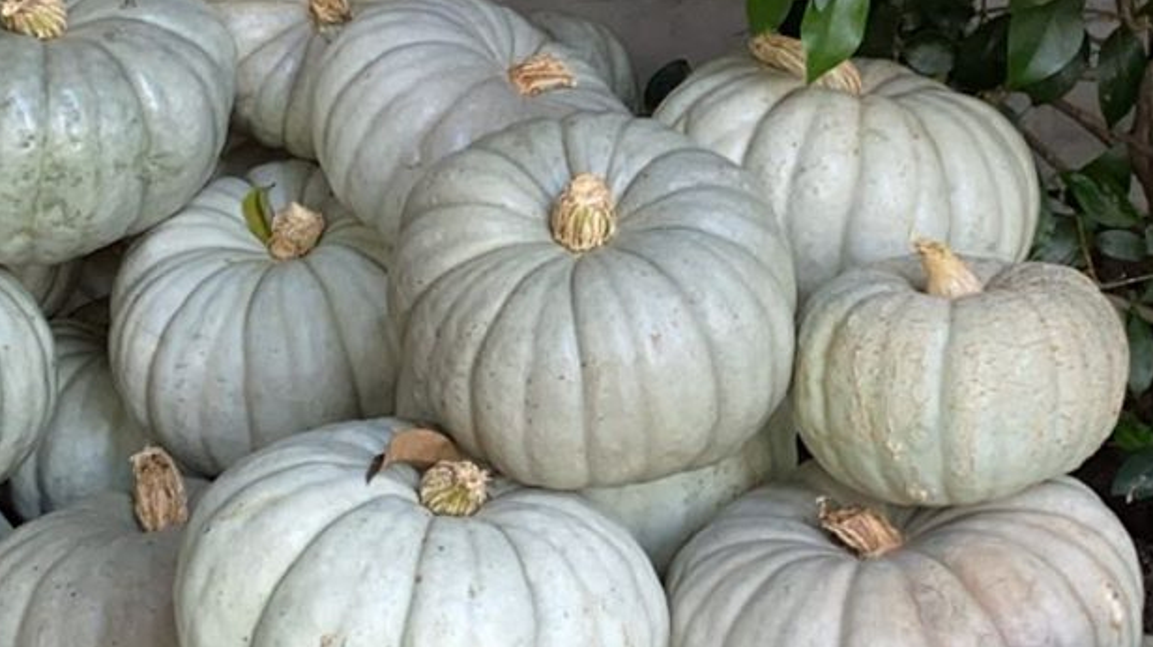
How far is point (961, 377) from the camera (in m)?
2.852
